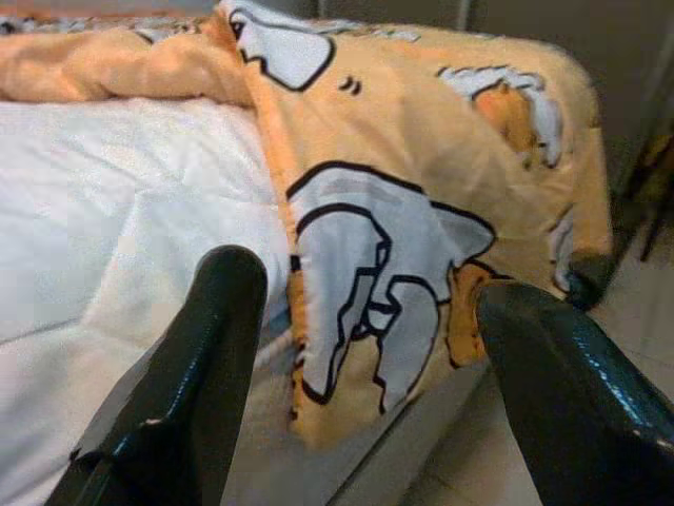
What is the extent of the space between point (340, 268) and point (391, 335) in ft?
0.28

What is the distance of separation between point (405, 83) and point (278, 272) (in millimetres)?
207

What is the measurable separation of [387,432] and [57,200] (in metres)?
0.38

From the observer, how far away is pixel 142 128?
1.003 ft

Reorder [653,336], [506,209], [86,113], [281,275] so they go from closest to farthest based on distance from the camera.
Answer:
[281,275] → [86,113] → [506,209] → [653,336]

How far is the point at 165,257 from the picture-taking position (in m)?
0.23

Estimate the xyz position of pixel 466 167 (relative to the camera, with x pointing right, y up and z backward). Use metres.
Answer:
(0.113, 0.079, -0.385)

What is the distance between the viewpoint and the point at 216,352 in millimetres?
69

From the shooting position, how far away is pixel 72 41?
14.89 inches

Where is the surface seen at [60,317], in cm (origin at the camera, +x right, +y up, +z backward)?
(-12.3, -2.7, -18.9)

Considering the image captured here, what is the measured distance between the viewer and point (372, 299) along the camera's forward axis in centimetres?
31.3

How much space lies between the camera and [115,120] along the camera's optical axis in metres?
0.32

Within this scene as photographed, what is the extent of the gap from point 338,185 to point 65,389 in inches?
7.59

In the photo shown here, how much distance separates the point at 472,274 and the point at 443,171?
0.398 ft

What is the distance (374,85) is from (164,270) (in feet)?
0.74

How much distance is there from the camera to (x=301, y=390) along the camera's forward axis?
271mm

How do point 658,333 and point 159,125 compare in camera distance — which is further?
point 658,333

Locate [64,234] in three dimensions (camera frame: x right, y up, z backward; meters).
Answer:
(-0.135, 0.010, -0.211)

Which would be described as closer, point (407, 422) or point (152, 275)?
point (152, 275)

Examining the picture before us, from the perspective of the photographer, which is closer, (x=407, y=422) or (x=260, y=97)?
(x=260, y=97)

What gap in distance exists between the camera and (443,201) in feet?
1.24

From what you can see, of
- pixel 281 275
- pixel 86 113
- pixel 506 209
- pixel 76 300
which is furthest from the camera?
pixel 506 209

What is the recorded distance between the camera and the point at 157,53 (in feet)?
1.18
